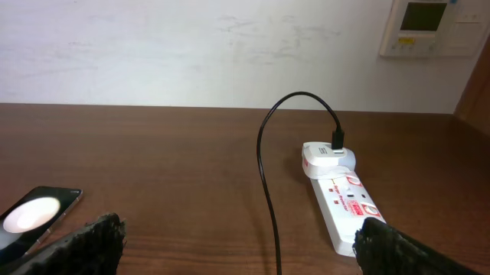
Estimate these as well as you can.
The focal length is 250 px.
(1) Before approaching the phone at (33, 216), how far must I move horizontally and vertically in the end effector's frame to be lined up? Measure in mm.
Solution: 256 mm left and 142 mm down.
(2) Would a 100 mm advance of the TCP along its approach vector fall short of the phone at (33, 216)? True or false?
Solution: True.
